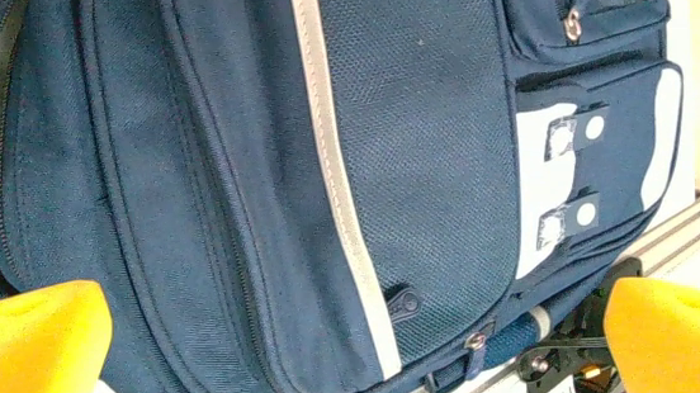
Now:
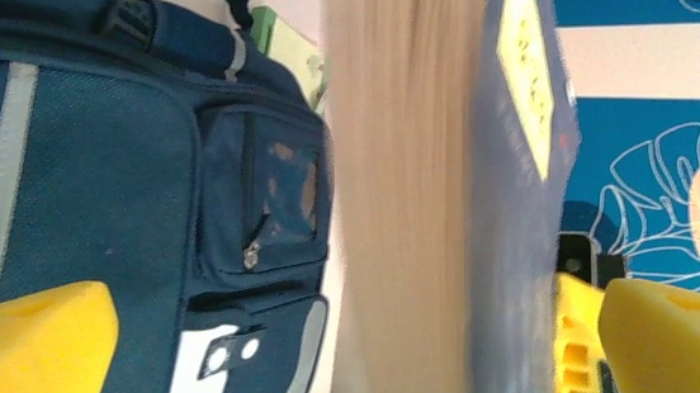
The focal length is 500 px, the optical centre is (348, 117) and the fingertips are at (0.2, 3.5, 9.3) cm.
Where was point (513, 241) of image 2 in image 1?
out of view
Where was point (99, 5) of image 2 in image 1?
out of view
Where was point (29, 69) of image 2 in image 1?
out of view
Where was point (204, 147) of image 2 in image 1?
out of view
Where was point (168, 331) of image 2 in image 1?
[502, 113]
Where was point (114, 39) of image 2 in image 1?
out of view
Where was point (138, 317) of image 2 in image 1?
[469, 102]
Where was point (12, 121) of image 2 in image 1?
out of view
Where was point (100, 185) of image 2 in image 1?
out of view
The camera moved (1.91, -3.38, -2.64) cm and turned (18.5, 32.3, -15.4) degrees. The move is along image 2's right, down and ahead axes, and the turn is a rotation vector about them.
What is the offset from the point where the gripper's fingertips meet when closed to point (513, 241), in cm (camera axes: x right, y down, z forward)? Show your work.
Match in image 1: out of view, so can't triangulate
Depth by eye ~ 13.4 cm
Right of the camera = (x - centre x) * depth / focal length = (513 - 348) * 13.4 / 500 = 4.4 cm
Down from the camera = (y - centre y) * depth / focal length = (241 - 117) * 13.4 / 500 = 3.3 cm
Offset = (right, down, depth) - fingertips = (4.4, 3.3, 13.4) - (0.2, 3.5, 9.3) = (4.2, -0.2, 4.1) cm
Between the fingers? no
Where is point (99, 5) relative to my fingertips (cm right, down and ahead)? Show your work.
Match in image 1: out of view, so can't triangulate
Depth by eye ~ 27.9 cm
Right of the camera = (x - centre x) * depth / focal length = (99 - 348) * 27.9 / 500 = -13.9 cm
Down from the camera = (y - centre y) * depth / focal length = (5 - 117) * 27.9 / 500 = -6.2 cm
Offset = (right, down, depth) - fingertips = (-13.9, -6.2, 27.9) - (0.2, 3.5, 9.3) = (-14.1, -9.7, 18.6) cm
Between the fingers? no
